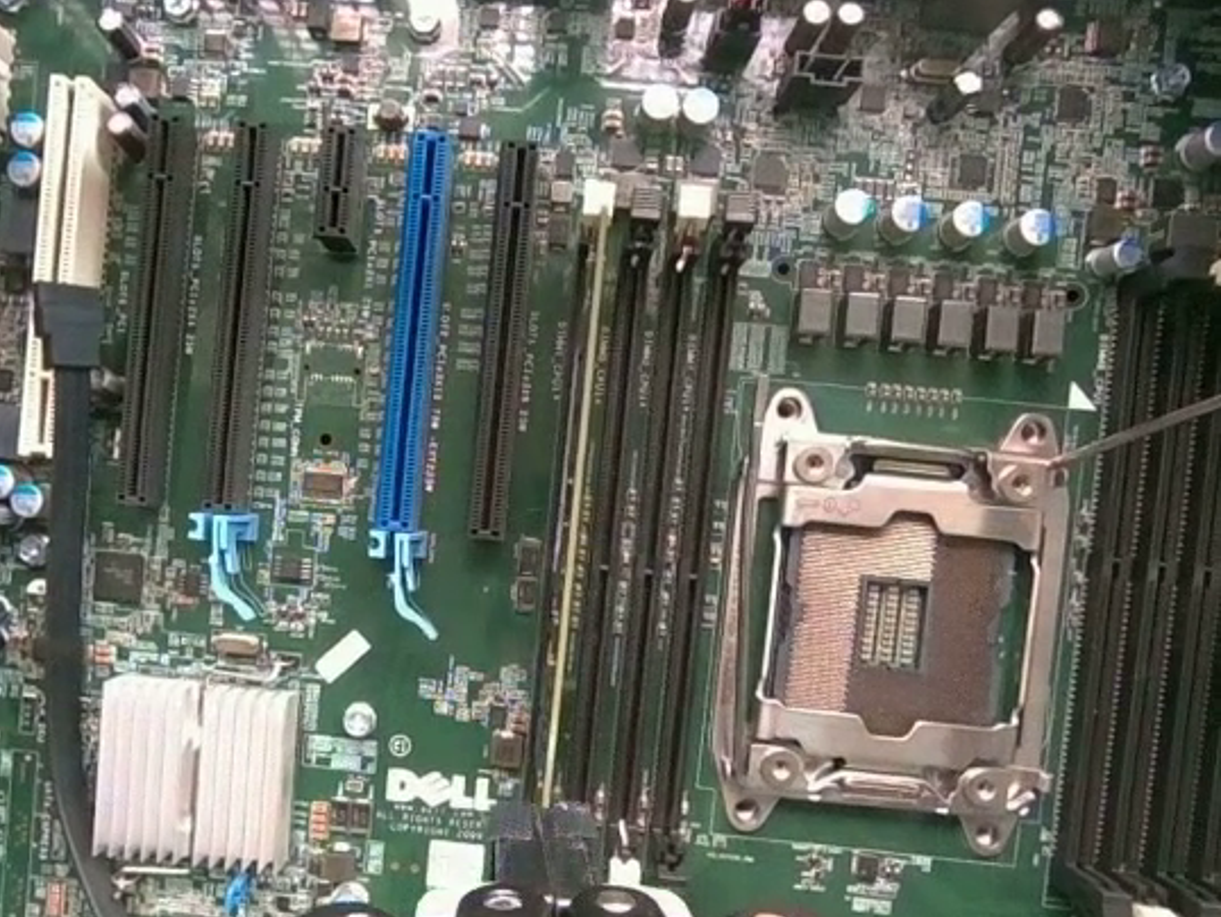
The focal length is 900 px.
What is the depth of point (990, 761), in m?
0.203
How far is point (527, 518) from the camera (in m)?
0.210
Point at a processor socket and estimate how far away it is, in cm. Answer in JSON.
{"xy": [895, 686], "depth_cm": 20.5}
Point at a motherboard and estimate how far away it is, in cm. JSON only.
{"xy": [416, 355], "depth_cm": 20.2}
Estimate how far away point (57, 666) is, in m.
0.209
